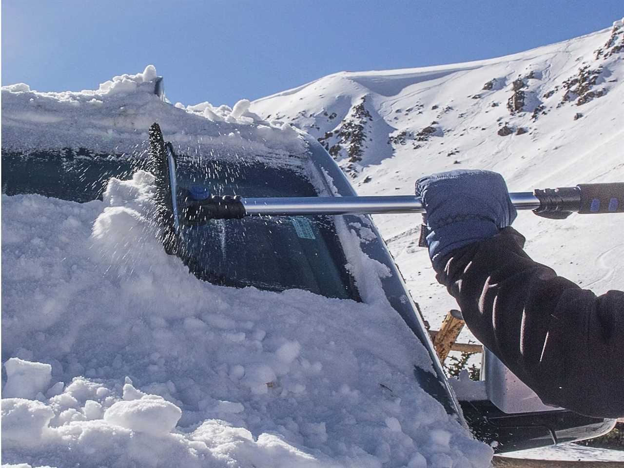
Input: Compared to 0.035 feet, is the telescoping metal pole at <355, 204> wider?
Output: Yep.
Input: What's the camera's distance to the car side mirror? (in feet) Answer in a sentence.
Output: Relative to the camera, the car side mirror sits at a depth of 4 feet.
